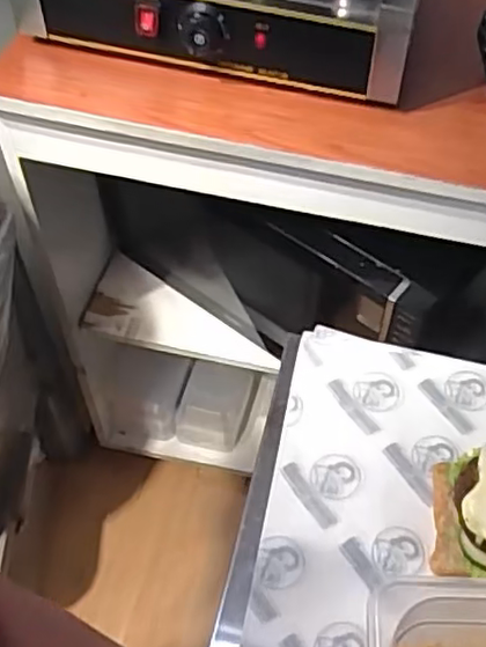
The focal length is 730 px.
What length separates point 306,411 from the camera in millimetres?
653

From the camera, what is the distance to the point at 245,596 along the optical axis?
1.805 ft

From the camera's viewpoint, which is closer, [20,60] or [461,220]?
[461,220]

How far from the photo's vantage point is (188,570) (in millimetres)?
1461

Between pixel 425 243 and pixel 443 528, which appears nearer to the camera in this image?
pixel 443 528

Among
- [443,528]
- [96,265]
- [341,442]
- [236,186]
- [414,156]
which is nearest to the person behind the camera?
[443,528]

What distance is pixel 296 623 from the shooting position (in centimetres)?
53.7

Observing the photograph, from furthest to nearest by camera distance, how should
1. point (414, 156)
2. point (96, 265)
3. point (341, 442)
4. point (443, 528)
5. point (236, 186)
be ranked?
point (96, 265) > point (236, 186) > point (414, 156) > point (341, 442) > point (443, 528)

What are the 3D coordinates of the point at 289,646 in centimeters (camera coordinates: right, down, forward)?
(3.5, 23.3, 52.5)

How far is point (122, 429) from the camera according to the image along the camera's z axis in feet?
4.749

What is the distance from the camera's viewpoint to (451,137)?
783mm

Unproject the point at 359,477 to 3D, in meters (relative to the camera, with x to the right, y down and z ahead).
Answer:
(0.100, 0.131, 0.616)

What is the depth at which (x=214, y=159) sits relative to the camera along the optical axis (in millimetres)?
817

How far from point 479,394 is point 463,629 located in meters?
0.261

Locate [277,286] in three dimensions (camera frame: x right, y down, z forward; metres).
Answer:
(0.048, -0.050, 0.995)

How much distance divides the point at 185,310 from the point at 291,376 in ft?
1.743

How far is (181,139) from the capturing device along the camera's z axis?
2.627 feet

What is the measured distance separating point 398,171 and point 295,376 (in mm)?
248

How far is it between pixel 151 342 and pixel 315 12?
58.8 cm

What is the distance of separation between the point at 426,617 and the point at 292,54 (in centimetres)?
59.1

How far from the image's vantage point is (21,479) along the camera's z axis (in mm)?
1220

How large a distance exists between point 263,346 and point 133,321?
0.222 meters

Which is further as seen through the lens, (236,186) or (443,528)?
(236,186)
